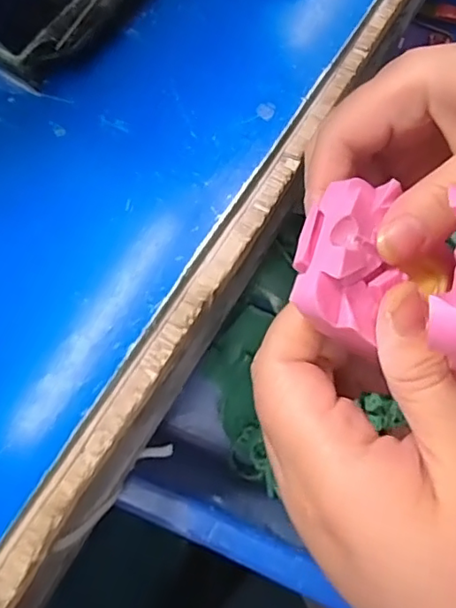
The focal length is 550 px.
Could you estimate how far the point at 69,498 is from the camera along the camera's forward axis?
215 mm

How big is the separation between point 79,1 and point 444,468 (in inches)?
9.08

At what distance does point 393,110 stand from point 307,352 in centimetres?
8.0

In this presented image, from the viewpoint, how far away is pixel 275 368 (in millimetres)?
169

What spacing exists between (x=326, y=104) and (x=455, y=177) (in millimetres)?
84

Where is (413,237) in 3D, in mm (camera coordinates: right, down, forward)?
(56, -19, 159)

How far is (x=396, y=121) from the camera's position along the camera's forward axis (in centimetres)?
16.5

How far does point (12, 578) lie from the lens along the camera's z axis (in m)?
0.214

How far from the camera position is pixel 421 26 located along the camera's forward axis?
1.123 feet

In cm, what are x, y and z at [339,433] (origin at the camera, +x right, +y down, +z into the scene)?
(3.1, 3.3, 15.9)

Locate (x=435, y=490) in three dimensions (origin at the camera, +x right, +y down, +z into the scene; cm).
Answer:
(5.4, 4.6, 15.0)

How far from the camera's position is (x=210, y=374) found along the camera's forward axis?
0.344 m

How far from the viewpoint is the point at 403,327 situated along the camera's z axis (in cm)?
15.4

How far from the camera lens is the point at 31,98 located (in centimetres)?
25.1

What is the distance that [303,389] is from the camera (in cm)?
16.4
